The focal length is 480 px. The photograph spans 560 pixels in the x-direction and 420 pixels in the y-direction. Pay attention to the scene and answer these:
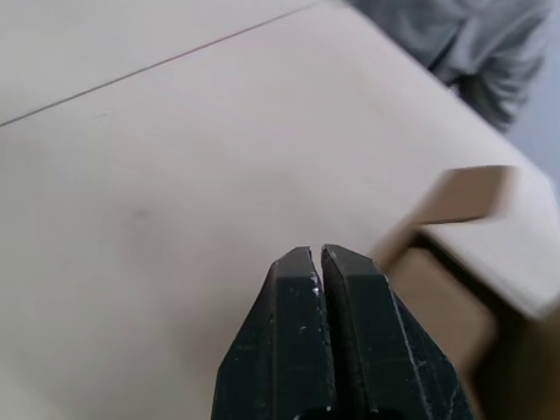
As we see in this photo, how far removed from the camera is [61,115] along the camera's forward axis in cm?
23.2

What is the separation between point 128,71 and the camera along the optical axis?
0.931ft

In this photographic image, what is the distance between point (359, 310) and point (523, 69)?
3.038ft

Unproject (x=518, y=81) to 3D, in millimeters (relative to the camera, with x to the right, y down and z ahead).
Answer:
(424, -228, 862)

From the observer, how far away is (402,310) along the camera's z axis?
0.071m

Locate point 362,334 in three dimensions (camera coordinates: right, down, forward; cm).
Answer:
(1.1, 1.7, 6.4)

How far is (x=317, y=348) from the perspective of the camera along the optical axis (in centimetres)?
6.3

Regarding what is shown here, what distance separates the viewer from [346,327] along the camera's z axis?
6.7 cm

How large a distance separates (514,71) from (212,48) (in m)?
0.694

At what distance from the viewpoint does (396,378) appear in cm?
5.9

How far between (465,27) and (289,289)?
0.878 metres

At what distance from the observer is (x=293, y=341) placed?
64 mm

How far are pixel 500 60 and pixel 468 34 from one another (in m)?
0.077

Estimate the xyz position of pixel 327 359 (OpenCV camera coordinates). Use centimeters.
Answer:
(0.6, 1.9, 6.2)

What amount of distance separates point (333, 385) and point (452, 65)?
0.879m

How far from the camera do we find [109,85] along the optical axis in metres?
0.267

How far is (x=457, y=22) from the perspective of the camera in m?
0.828
